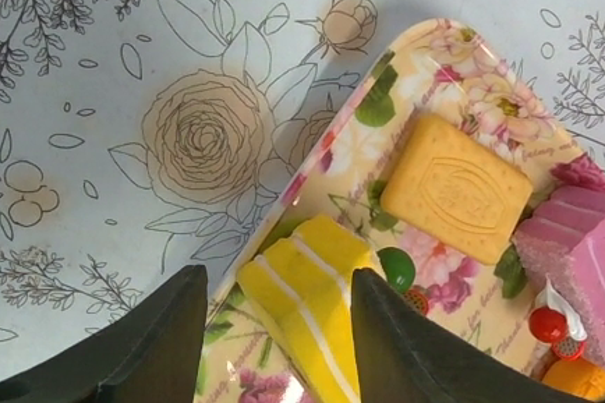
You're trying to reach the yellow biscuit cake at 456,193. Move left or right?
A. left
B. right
B
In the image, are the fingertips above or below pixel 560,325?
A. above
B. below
A
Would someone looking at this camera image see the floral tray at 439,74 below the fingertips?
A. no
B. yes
A
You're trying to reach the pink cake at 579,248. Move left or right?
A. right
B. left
A
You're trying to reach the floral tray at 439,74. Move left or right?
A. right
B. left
A
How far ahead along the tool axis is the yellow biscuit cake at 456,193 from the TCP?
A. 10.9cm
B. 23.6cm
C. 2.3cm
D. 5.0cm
D
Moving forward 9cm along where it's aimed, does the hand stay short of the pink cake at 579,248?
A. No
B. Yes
A
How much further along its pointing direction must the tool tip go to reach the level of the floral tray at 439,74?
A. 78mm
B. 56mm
A
